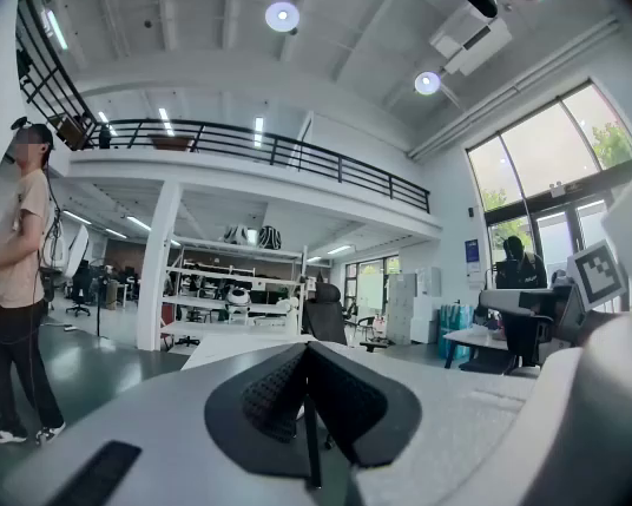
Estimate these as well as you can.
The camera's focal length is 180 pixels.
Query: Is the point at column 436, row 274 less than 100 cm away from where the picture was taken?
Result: Nope.
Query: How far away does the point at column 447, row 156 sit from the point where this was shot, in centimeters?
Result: 287.8 cm from the camera.
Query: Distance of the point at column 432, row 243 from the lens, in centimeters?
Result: The point at column 432, row 243 sits about 312.3 cm away.
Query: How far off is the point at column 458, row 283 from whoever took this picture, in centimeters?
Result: About 258.2 cm.
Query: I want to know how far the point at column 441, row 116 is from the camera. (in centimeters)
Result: 257.7 cm.
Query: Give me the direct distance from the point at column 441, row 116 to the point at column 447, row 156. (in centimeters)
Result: I'd say 81.7 cm.
